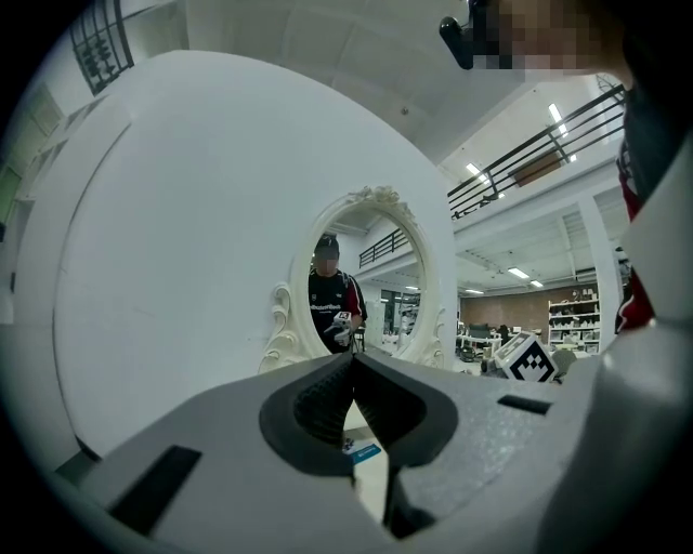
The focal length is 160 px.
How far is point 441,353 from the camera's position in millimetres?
568

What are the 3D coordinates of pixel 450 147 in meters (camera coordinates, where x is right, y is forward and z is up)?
(2.506, 3.011, 3.130)

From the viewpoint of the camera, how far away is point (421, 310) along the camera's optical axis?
60.7cm

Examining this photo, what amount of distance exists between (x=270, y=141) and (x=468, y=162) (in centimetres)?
576.0

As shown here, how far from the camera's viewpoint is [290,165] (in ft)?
1.589

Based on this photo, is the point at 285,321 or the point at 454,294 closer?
the point at 285,321

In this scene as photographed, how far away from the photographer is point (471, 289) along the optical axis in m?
4.805

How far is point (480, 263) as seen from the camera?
11.064 ft

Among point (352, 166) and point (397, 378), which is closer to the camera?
point (397, 378)

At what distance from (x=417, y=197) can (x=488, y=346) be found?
553.8 cm

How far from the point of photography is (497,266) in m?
3.513

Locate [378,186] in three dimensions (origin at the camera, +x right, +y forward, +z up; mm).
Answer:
(112, 569, 335)

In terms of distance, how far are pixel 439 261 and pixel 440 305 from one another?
207 millimetres

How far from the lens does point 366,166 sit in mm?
611

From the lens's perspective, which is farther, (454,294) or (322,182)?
(454,294)

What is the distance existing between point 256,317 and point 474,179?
12.998 ft

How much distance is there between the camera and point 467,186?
2745 mm

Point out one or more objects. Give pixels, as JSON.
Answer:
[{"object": "blue packet", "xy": [363, 452]}]
